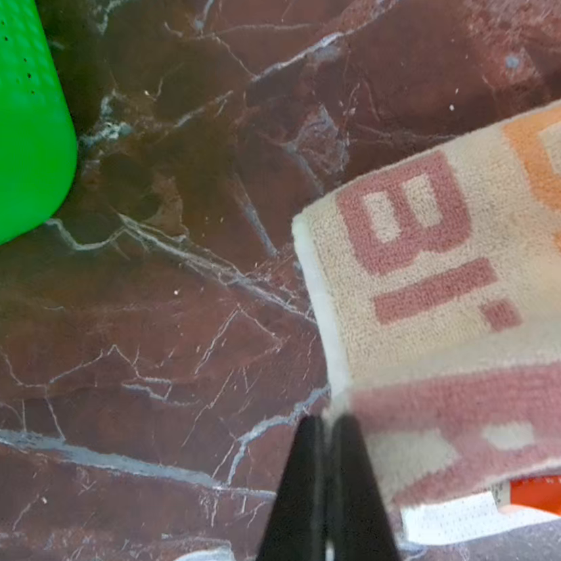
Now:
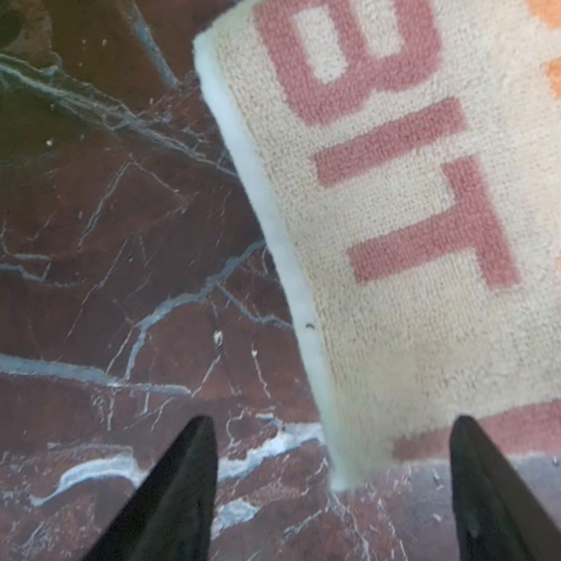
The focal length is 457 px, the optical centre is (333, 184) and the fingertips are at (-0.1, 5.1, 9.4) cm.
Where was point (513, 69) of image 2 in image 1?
[527, 237]
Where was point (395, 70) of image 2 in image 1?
[436, 236]
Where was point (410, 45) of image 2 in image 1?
[446, 218]
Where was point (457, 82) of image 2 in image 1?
[485, 246]
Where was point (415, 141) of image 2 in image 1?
[456, 290]
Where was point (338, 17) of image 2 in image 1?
[394, 198]
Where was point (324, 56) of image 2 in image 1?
[383, 224]
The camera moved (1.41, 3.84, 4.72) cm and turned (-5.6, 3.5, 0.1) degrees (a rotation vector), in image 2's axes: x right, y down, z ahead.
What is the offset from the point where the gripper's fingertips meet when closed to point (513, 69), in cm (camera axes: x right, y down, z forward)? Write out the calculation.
Same point in image 1: (527, 237)
Lens distortion: small, but non-square pixels can throw off triangulation
Estimated depth: about 11.9 cm
Right of the camera: about 4.7 cm
Down from the camera: about -2.8 cm
Offset = (right, down, depth) - fingertips = (4.7, -2.8, 11.9) - (-0.1, 5.1, 9.4) = (4.8, -7.9, 2.5) cm
Is that point where the fingertips would close? no
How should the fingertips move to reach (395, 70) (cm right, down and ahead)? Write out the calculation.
Same point in image 1: (436, 236)
Lens distortion: small, but non-square pixels can throw off triangulation
Estimated depth: about 12.2 cm
Right of the camera: about 1.6 cm
Down from the camera: about -2.9 cm
Offset = (right, down, depth) - fingertips = (1.6, -2.9, 12.2) - (-0.1, 5.1, 9.4) = (1.7, -8.0, 2.8) cm
Is that point where the fingertips would close? no
